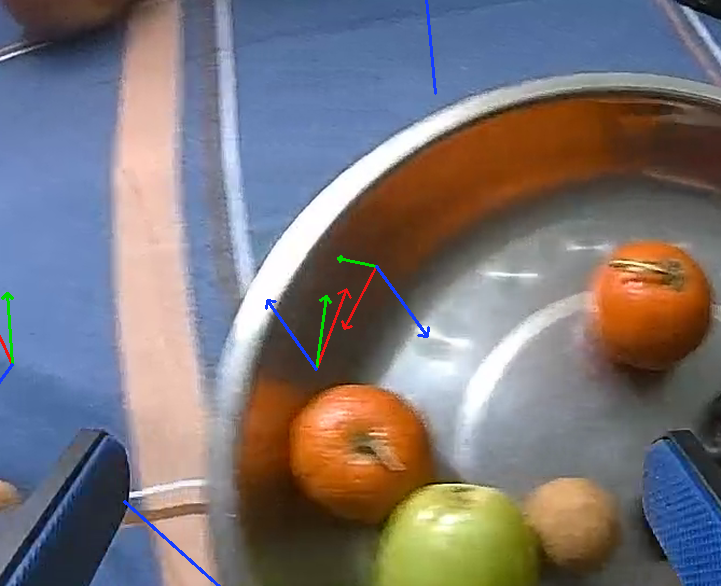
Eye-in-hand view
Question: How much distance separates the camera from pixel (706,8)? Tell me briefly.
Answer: The camera is 9.5in from pixel (706,8).

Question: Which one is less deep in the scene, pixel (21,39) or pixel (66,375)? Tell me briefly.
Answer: The nearer one is pixel (66,375).

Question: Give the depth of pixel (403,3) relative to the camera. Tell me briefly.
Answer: The camera is 10.3in from pixel (403,3).

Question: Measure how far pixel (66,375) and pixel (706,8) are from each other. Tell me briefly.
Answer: That's roughly 11.6in.

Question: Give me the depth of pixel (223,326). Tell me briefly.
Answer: It's 8.1in away.

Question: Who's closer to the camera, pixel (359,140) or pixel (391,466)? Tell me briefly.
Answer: Pixel (391,466) is nearer.

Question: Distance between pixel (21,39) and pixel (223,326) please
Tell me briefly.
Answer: ~8.3in

